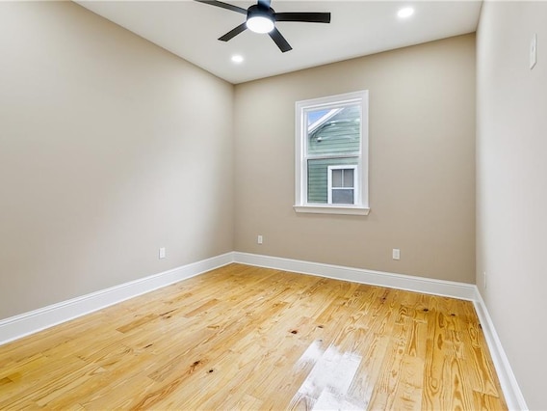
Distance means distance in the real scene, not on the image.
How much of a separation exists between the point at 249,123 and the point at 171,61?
1.38m

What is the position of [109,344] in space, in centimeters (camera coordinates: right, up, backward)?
(-125, -106, -218)

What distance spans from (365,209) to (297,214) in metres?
0.96

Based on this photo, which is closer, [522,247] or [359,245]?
[522,247]

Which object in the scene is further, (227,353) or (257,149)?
(257,149)

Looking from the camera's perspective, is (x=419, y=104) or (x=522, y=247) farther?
(x=419, y=104)

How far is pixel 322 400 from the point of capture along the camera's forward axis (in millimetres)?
1603

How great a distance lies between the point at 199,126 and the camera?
3994mm

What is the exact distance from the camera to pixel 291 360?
6.54ft

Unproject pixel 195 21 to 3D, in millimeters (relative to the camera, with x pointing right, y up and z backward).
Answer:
(-780, 1841, -2890)

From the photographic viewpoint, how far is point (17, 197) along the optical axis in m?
2.26

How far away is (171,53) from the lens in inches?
139

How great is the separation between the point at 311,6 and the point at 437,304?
3140 millimetres

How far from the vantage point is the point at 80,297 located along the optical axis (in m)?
2.68

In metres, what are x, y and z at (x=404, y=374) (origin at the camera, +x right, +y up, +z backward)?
(0.83, -1.07, -1.84)

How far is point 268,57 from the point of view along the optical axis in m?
3.64

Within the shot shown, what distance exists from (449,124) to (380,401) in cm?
285

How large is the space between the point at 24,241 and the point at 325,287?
2.97 meters

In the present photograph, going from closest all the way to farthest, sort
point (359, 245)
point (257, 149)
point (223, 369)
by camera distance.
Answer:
point (223, 369) < point (359, 245) < point (257, 149)

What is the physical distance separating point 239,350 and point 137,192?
205 centimetres

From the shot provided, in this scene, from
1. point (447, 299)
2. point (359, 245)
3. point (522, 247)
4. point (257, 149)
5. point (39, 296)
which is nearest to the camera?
point (522, 247)

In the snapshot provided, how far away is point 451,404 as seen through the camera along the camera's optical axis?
5.13ft

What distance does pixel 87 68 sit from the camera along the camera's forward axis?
2693 millimetres
